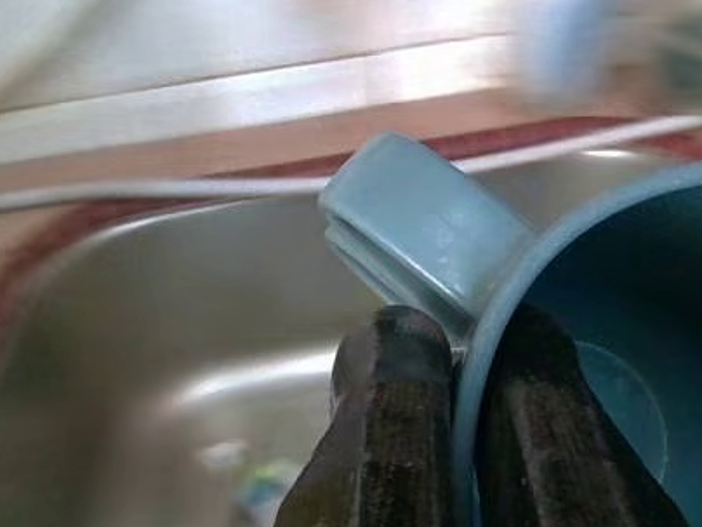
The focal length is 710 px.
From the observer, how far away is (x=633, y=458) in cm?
6.3

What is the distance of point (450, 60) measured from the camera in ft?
1.55

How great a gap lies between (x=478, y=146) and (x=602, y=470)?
0.38m

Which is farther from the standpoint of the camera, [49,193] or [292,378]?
[292,378]

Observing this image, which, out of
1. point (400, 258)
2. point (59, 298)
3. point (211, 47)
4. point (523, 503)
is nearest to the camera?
point (523, 503)

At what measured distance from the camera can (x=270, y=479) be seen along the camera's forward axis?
1.461 ft

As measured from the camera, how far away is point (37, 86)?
462 millimetres

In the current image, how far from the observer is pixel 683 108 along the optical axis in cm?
39.8

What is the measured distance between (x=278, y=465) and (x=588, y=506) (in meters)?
0.41

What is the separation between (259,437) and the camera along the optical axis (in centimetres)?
46.9

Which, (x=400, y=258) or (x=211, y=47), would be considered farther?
(x=211, y=47)

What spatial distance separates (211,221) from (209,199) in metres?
0.01

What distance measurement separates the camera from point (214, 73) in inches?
18.52

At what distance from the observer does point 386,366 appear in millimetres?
77

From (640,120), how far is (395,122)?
15.4 centimetres

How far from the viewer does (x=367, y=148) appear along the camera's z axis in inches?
4.37

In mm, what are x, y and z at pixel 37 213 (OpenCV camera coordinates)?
(-188, -30, 434)

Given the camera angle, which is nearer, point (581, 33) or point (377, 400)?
point (377, 400)

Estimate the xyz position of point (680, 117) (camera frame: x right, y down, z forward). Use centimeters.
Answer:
(19.3, -8.6, 39.9)

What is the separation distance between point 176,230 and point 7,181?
12.4 cm

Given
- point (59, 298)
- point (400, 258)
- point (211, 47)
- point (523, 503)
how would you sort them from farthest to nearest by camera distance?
point (211, 47) → point (59, 298) → point (400, 258) → point (523, 503)

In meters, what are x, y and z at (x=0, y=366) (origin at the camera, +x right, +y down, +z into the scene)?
(-0.173, 0.051, 0.355)
